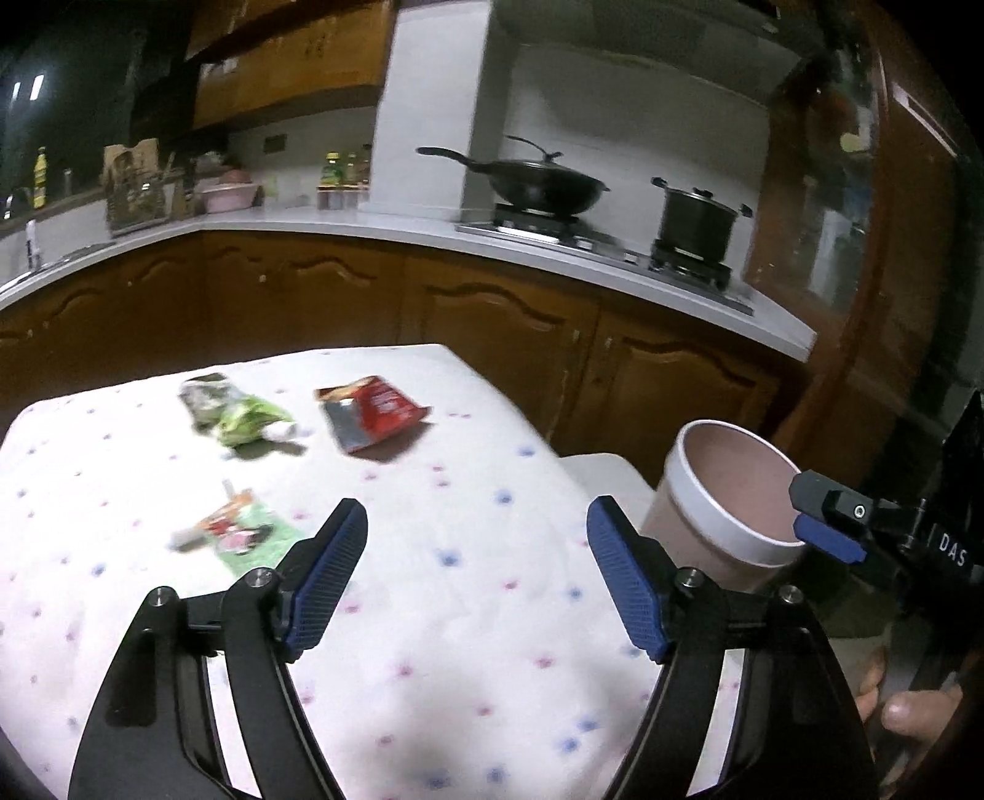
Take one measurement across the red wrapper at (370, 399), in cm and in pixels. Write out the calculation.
Actual size ≈ 5.3 cm
Endpoints: (361, 379), (387, 437)
Apparent size = √((387 - 361)² + (437 - 379)²) = 64 px
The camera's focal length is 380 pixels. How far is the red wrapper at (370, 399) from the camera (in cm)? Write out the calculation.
Depth = focal length × actual size / apparent size = 380 × 5.3 / 64 = 31.5 cm
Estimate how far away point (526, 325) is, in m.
0.798
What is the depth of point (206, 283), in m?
1.106
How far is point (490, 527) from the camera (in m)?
0.268
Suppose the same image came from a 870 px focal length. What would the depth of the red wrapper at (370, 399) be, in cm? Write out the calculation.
Depth = focal length × actual size / apparent size = 870 × 5.3 / 64 = 72.0 cm
